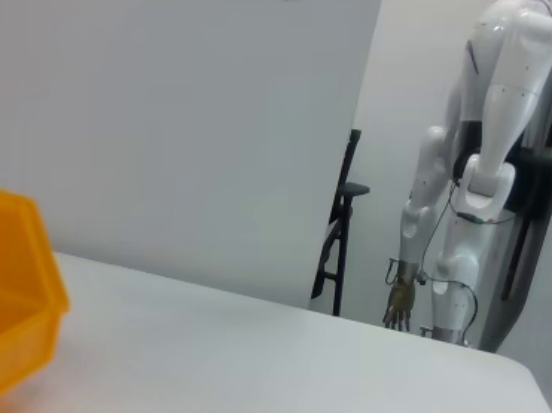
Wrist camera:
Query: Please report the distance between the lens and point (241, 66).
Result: 87.4 cm.
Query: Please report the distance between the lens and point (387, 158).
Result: 277.4 cm.
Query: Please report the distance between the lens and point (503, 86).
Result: 190.3 cm.
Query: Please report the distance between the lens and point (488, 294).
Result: 214.0 cm.
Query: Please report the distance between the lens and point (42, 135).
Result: 90.8 cm.
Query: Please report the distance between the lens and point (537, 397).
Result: 76.3 cm.
